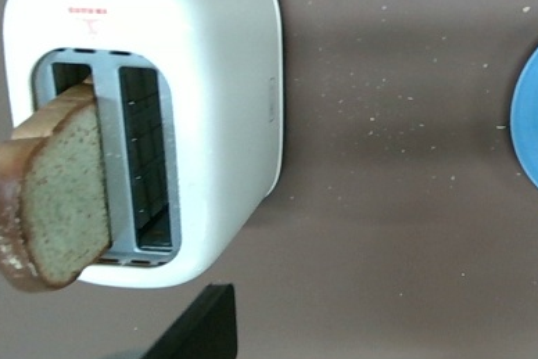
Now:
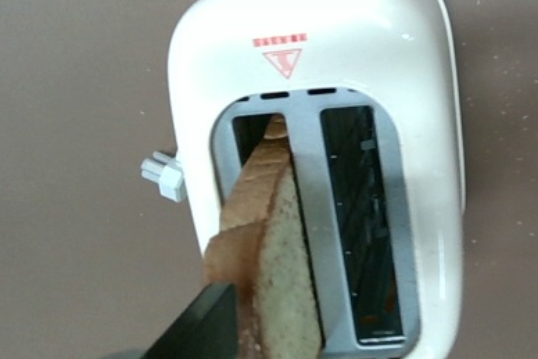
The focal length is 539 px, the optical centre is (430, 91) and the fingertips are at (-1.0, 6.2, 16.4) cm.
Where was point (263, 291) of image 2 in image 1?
[33, 184]
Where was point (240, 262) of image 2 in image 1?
[14, 160]
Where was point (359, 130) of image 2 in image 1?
[152, 87]
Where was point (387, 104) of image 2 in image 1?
[164, 70]
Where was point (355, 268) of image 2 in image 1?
[146, 191]
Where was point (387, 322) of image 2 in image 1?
[163, 236]
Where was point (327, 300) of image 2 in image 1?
[116, 210]
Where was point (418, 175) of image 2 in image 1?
[186, 125]
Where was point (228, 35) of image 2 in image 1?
[50, 1]
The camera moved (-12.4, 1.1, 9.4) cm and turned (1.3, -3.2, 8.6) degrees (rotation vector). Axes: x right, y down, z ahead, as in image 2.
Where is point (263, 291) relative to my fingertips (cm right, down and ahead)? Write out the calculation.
In image 1: (33, 184)
Lens distortion: small
Corrected for the turn = (33, 184) rotated by (-1.3, 3.2, -8.6) degrees = (94, 247)
Shift in x = 94 - 263 = -169 px
Pixels from centre = 94 - 430 = -336 px
Depth = (focal length * move right - pixels from centre * move ahead) / shift = (539 * (-12.4) - (-336) * 9.4) / (-169) = (-6683.6 - (-3158.4)) / (-169) = -3525.2 / (-169) = 20.9 cm
Right of the camera = (x - centre x) * depth / focal length = (263 - 430) * 20.9 / 539 = -6.5 cm
Down from the camera = (y - centre y) * depth / focal length = (291 - 91) * 20.9 / 539 = 7.8 cm
Offset = (right, down, depth) - fingertips = (-6.5, 7.8, 20.9) - (-1.0, 6.2, 16.4) = (-5.5, 1.6, 4.5) cm
Would closing now pinch that exact spot? no
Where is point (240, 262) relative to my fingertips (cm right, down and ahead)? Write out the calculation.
In image 1: (14, 160)
Lens distortion: small
Corrected for the turn = (14, 160) rotated by (-1.3, 3.2, -8.6) degrees = (73, 227)
Shift in x = 73 - 240 = -167 px
Pixels from centre = 73 - 430 = -357 px
Depth = (focal length * move right - pixels from centre * move ahead) / shift = (539 * (-12.4) - (-357) * 9.4) / (-167) = (-6683.6 - (-3355.8)) / (-167) = -3327.8 / (-167) = 19.9 cm
Right of the camera = (x - centre x) * depth / focal length = (240 - 430) * 19.9 / 539 = -7.0 cm
Down from the camera = (y - centre y) * depth / focal length = (262 - 91) * 19.9 / 539 = 6.3 cm
Offset = (right, down, depth) - fingertips = (-7.0, 6.3, 19.9) - (-1.0, 6.2, 16.4) = (-6.0, 0.1, 3.5) cm
Would closing now pinch that exact spot? no
